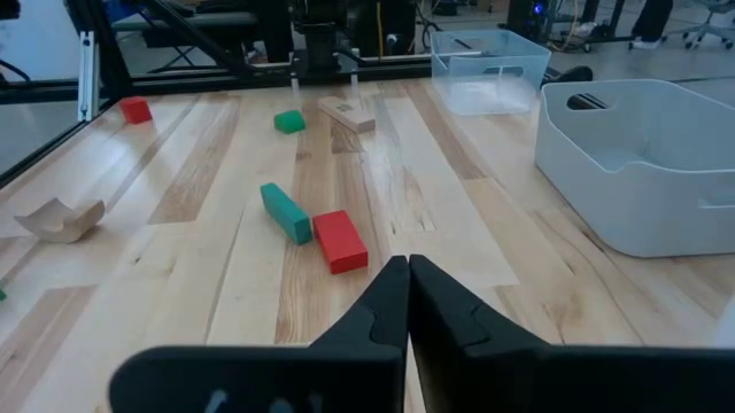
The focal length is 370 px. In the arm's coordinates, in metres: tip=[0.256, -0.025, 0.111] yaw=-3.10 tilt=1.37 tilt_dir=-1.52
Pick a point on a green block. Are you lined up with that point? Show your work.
Green block: at (289, 216)
Going straight down, the gripper lands: below the picture
Offset right in the picture: about -0.084 m
Offset up in the picture: about 0.178 m
Picture right, in the arm's axes = (cos(yaw), sin(yaw)) = (cos(-3.10), sin(-3.10)) = (-0.999, -0.042)
Picture up, in the arm's axes = (-sin(yaw), cos(yaw)) = (0.042, -0.999)
Move = offset right * picture right + offset up * picture up = -0.084 * (-0.999, -0.042) + 0.178 * (0.042, -0.999) = (0.091, -0.174) m
New position = tip + move = (0.256, -0.025) + (0.091, -0.174) = (0.347, -0.199) m
Length of the move = sqrt(0.091^2 + (-0.174)^2) = 0.196 m
Lined up (within 0.02 m)? 0.196 >= 0.02, so no
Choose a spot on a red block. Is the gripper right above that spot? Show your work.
Red block: at (335, 233)
Going straight down, the gripper lands: below the picture
Offset right in the picture: about -0.044 m
Offset up in the picture: about 0.164 m
Picture right, in the arm's axes = (cos(yaw), sin(yaw)) = (cos(-3.10), sin(-3.10)) = (-0.999, -0.042)
Picture up, in the arm's axes = (-sin(yaw), cos(yaw)) = (0.042, -0.999)
Move = offset right * picture right + offset up * picture up = -0.044 * (-0.999, -0.042) + 0.164 * (0.042, -0.999) = (0.051, -0.162) m
New position = tip + move = (0.256, -0.025) + (0.051, -0.162) = (0.307, -0.187) m
Length of the move = sqrt(0.051^2 + (-0.162)^2) = 0.170 m
Lined up (within 0.02 m)? 0.170 >= 0.02, so no
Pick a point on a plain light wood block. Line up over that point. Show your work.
Plain light wood block: at (57, 223)
Going straight down, the gripper lands: below the picture
Offset right in the picture: about -0.290 m
Offset up in the picture: about 0.178 m
Picture right, in the arm's axes = (cos(yaw), sin(yaw)) = (cos(-3.10), sin(-3.10)) = (-0.999, -0.042)
Picture up, in the arm's axes = (-sin(yaw), cos(yaw)) = (0.042, -0.999)
Move = offset right * picture right + offset up * picture up = -0.290 * (-0.999, -0.042) + 0.178 * (0.042, -0.999) = (0.297, -0.166) m
New position = tip + move = (0.256, -0.025) + (0.297, -0.166) = (0.553, -0.191) m
Length of the move = sqrt(0.297^2 + (-0.166)^2) = 0.340 m
Lined up before moving (within 0.02 m)? 0.340 >= 0.02, so no
